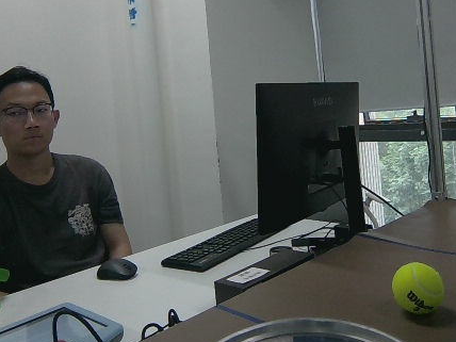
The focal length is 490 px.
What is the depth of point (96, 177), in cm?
163.1
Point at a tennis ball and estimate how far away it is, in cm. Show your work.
Location: (417, 281)
Opposite edges: (392, 288), (443, 288)
Apparent size = 443 - 392 = 51 px
Actual size ≈ 6.7 cm
Distance from the camera = focal length × actual size / apparent size = 490 × 6.7 / 51 = 64.4 cm
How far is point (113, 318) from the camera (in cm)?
98.3
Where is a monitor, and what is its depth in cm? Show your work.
Location: (308, 121)
Opposite edges: (308, 83), (311, 215)
Apparent size = √((311 - 308)² + (215 - 83)²) = 132 px
Actual size ≈ 31.7 cm
Distance from the camera = focal length × actual size / apparent size = 490 × 31.7 / 132 = 117.7 cm
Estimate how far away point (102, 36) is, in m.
2.766
